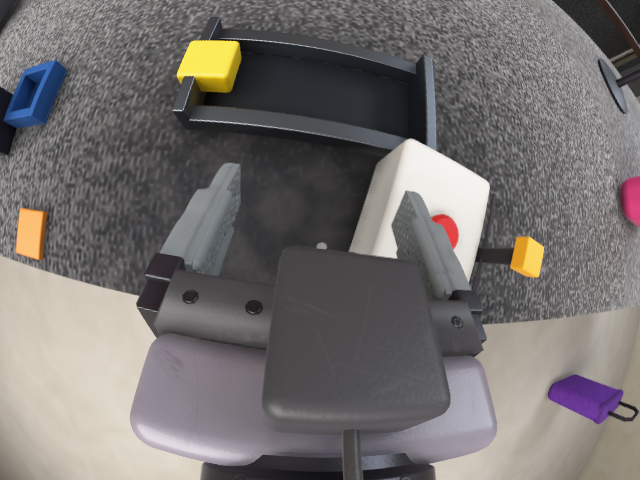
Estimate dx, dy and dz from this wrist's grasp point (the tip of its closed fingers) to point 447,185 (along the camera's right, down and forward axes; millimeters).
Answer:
(119, -25, 77)

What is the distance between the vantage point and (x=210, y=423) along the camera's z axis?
0.143ft

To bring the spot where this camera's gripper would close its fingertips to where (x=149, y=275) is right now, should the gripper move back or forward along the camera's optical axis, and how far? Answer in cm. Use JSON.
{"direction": "back", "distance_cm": 7.9}

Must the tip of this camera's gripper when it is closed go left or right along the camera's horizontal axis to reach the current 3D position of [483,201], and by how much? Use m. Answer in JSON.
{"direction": "right", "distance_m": 0.166}

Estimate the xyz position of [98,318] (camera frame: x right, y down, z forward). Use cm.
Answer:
(-102.3, 36.3, 92.3)

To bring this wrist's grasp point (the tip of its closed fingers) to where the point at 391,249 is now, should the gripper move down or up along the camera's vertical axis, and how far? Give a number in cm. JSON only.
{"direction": "down", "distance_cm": 3.4}

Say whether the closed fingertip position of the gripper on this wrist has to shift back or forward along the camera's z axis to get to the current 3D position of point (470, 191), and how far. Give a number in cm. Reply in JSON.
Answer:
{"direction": "forward", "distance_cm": 8.1}

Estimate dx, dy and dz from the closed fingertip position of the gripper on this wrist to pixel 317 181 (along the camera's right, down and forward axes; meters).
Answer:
(-0.004, -0.041, 0.149)

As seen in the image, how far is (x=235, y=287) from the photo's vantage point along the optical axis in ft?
0.234

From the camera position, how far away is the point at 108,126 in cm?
26.3

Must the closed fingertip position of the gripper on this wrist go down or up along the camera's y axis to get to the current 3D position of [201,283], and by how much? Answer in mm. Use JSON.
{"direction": "down", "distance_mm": 38}

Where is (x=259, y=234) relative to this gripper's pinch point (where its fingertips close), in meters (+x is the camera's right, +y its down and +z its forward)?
(-0.067, 0.020, 0.137)

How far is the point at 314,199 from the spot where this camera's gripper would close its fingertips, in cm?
14.9

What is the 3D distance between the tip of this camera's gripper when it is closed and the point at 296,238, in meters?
0.148

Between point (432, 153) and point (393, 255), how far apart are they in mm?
105

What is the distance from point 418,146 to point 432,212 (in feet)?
0.205

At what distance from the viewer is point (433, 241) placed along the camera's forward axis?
0.119 metres

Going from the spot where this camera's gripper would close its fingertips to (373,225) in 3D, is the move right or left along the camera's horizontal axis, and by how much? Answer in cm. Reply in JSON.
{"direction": "right", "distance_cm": 4.8}

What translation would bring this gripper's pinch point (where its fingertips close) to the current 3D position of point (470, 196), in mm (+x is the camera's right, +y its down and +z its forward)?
(148, -17, 81)

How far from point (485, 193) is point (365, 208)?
0.132 m
